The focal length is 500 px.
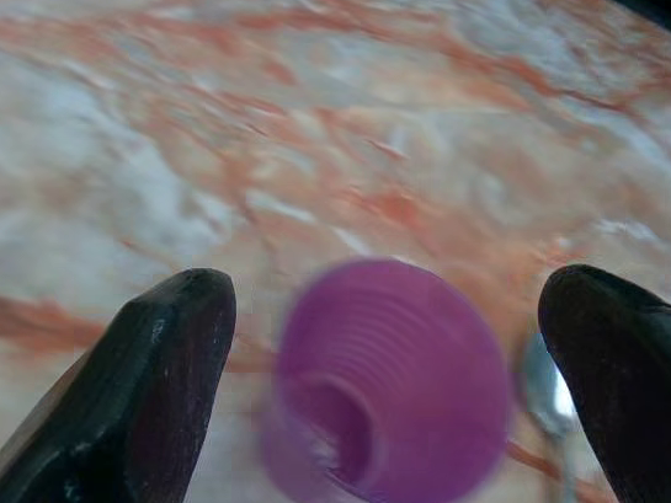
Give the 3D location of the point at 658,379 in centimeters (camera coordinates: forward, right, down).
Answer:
(6.6, 4.4, 1.7)

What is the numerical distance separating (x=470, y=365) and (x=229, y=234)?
135mm

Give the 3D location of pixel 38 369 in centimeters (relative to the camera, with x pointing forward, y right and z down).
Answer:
(18.7, -10.9, 4.3)

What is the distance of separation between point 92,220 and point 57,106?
0.247 ft

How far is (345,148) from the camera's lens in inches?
12.38

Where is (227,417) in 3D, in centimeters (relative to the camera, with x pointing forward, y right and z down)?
(19.5, -4.2, 6.4)

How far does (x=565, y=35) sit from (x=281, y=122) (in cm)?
43.9

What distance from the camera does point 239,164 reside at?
275mm

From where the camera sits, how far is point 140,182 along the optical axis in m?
0.25

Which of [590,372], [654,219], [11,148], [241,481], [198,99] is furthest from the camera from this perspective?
[654,219]

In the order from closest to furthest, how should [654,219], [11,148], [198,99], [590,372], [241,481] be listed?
[590,372]
[241,481]
[11,148]
[198,99]
[654,219]

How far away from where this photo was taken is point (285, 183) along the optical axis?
278 mm

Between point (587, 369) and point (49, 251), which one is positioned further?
point (49, 251)

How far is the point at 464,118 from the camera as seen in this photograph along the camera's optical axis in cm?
38.6

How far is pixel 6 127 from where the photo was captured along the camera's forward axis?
243mm

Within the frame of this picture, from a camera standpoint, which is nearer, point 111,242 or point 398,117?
point 111,242

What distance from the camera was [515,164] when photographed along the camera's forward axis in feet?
1.23

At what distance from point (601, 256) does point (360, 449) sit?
0.24 meters

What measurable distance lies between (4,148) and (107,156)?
43 mm

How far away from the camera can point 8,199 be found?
222mm

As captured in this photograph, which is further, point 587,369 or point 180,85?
point 180,85

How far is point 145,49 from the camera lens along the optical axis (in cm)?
30.5

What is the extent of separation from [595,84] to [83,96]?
1.601 feet
